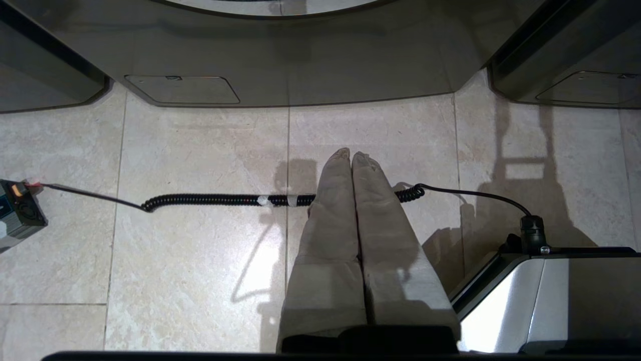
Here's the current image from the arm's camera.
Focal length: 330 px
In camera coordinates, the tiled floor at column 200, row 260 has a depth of 623 millimetres.
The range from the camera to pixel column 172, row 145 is 648 millimetres.
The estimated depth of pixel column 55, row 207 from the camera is 639 millimetres.
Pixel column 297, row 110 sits 660 millimetres from the camera.
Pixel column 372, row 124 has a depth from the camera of 656 millimetres.
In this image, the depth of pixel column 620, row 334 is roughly 361 millimetres.
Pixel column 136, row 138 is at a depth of 650 millimetres.
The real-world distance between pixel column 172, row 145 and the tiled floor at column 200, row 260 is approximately 233 millimetres.
